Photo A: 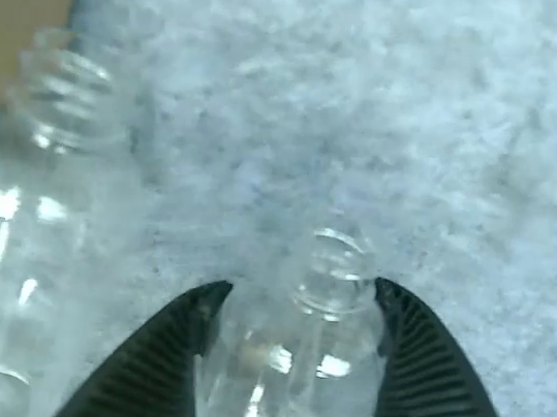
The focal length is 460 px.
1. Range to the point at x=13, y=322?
~5.3in
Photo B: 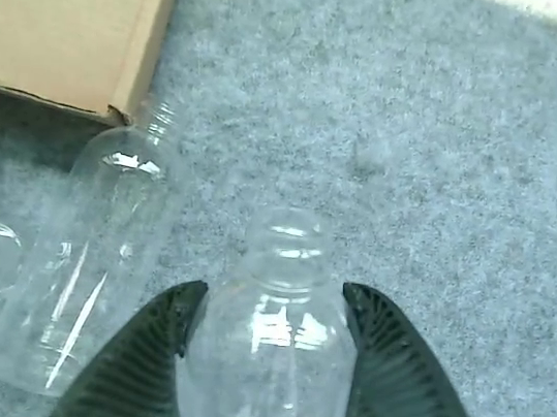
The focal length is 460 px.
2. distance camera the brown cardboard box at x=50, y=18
~7.5in
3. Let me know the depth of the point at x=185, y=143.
~7.8in
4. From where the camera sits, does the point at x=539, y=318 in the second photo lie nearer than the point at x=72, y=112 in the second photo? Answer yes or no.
No
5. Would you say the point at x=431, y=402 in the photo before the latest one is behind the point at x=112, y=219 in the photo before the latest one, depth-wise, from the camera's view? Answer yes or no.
No
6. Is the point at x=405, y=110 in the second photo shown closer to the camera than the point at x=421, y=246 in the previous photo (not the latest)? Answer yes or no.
No
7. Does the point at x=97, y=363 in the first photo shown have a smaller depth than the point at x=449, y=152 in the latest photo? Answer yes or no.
Yes
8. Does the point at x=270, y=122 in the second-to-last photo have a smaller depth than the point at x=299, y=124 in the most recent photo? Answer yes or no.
Yes
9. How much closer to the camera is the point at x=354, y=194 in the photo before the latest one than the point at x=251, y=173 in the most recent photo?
3.8in
